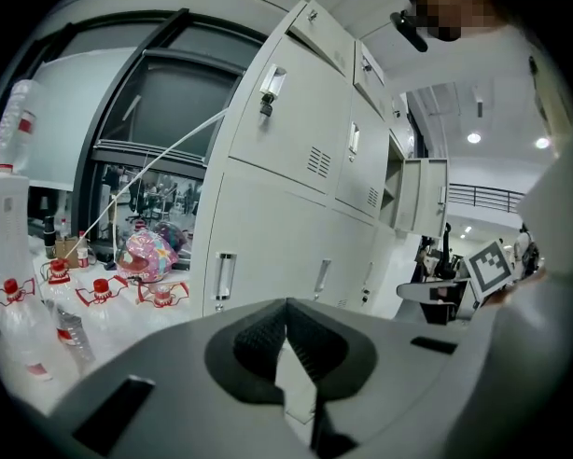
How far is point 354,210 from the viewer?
0.435 meters

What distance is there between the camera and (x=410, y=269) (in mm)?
643

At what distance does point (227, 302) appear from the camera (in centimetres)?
27.4

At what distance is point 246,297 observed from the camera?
0.971 ft

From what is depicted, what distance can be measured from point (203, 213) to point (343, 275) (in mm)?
472

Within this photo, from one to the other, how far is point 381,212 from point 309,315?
0.914 meters

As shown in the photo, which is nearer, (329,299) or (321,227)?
(321,227)

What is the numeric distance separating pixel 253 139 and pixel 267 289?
333 mm

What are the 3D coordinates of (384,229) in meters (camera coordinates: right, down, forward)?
(0.462, 0.001, 0.585)

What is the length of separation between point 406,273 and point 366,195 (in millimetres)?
586

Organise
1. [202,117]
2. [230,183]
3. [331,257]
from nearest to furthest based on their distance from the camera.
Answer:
1. [230,183]
2. [331,257]
3. [202,117]

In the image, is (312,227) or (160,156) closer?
(312,227)

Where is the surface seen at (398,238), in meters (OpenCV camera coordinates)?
(0.643, 0.049, 0.683)

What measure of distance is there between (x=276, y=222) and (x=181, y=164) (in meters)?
0.823

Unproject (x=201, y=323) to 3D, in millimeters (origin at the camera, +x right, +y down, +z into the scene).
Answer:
(-49, 54, 64)

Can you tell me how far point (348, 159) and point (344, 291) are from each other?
47.3cm

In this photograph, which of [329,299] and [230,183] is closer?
[230,183]

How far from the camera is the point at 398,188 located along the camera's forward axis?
0.679 meters

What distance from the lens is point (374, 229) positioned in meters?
0.530

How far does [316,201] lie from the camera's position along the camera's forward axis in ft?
1.147

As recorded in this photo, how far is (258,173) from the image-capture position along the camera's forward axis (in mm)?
265

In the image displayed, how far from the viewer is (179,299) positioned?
0.446 meters

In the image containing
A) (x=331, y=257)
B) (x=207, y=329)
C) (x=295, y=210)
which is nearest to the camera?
(x=207, y=329)
